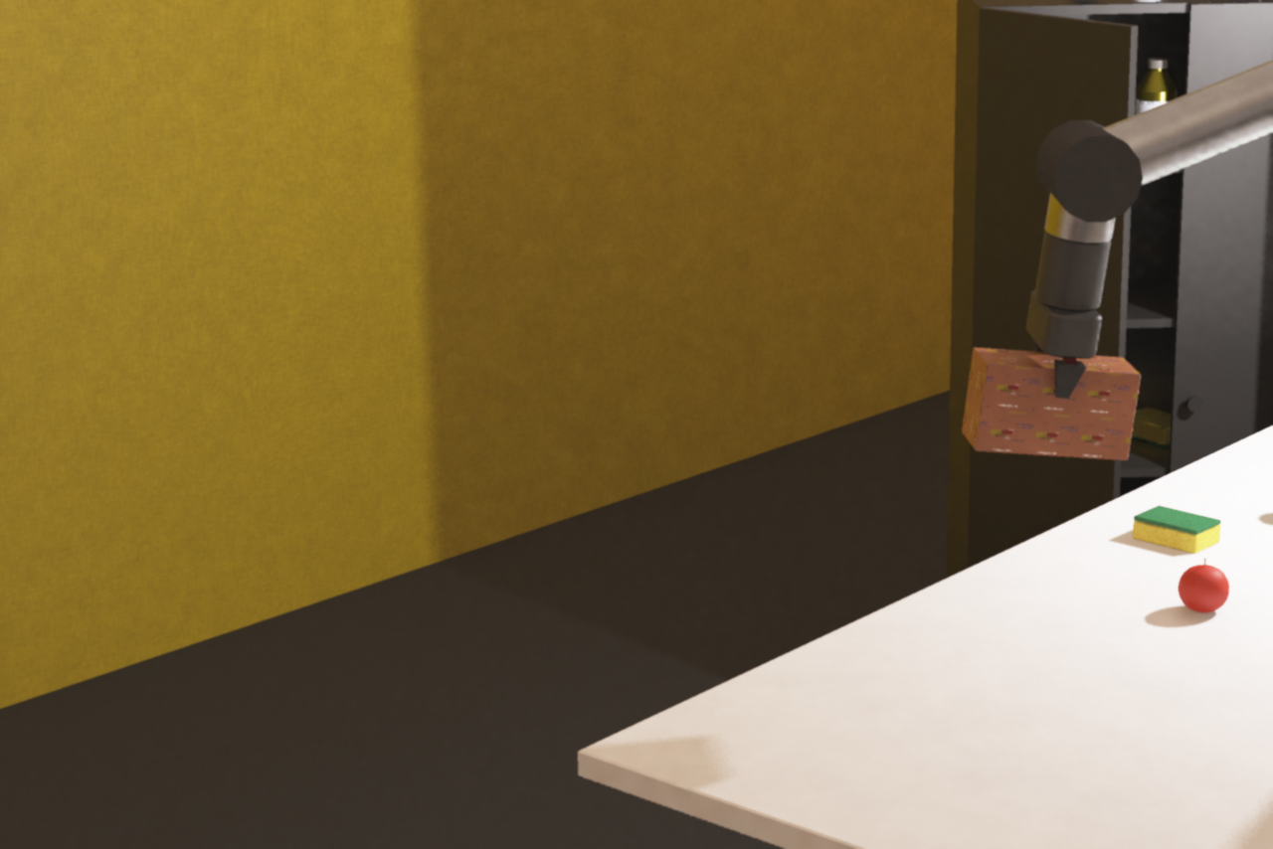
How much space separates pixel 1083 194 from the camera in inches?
103.16

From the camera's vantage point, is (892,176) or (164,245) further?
(892,176)

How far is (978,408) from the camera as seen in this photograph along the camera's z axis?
8.940ft

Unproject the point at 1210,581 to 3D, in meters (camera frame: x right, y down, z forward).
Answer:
(0.672, 0.183, 2.908)

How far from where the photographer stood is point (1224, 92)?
2.629 metres

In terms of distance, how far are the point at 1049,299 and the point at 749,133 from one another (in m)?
3.217

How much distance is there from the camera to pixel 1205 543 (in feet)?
10.326

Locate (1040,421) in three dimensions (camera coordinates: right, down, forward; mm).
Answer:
(443, -4, 2722)

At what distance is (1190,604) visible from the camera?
2921 millimetres

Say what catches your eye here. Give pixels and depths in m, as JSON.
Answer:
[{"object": "box", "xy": [1043, 420], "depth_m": 2.722}]

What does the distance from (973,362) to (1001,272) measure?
1268 millimetres

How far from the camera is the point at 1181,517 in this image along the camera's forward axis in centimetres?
317.8

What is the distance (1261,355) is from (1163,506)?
3.160 feet

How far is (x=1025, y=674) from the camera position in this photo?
2.761 metres

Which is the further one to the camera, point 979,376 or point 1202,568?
point 1202,568

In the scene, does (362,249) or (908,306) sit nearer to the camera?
(362,249)

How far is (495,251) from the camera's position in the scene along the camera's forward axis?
5.324m

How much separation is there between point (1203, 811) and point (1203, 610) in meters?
0.542
